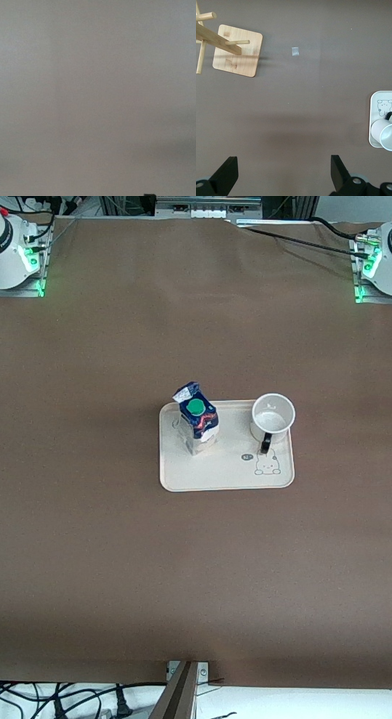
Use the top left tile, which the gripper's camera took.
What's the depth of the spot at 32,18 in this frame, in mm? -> around 546 mm
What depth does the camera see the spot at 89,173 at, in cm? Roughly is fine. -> around 59 cm
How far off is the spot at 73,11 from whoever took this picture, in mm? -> around 546 mm
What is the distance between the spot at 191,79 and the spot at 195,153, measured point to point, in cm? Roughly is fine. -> around 18 cm
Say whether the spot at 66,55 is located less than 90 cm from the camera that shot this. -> yes
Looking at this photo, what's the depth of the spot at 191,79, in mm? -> around 566 mm
